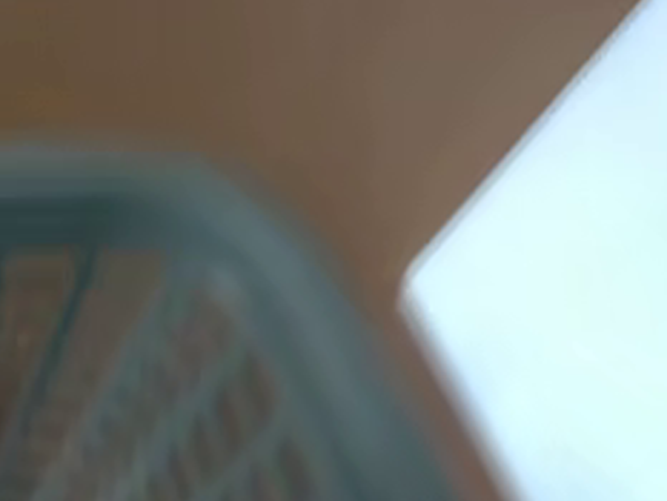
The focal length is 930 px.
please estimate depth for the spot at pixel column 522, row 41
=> 618 mm
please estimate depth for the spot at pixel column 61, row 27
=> 433 mm
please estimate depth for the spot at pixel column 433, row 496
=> 293 mm
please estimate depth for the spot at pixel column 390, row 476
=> 293 mm
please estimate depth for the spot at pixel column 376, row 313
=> 768 mm
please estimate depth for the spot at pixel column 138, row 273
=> 351 mm
